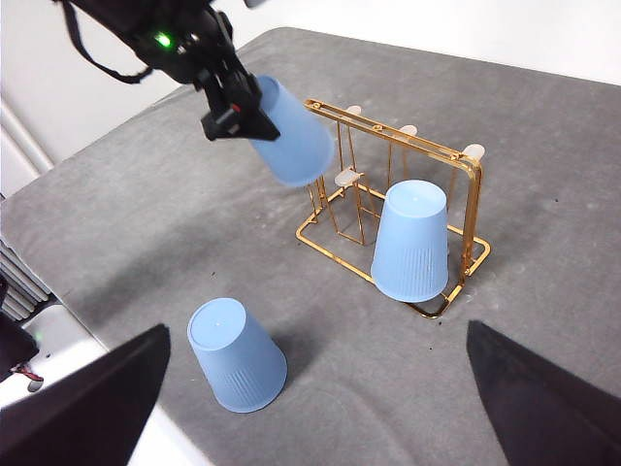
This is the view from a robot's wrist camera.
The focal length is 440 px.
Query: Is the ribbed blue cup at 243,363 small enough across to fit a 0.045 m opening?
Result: No.
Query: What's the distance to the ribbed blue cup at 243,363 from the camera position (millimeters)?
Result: The depth is 407 mm.
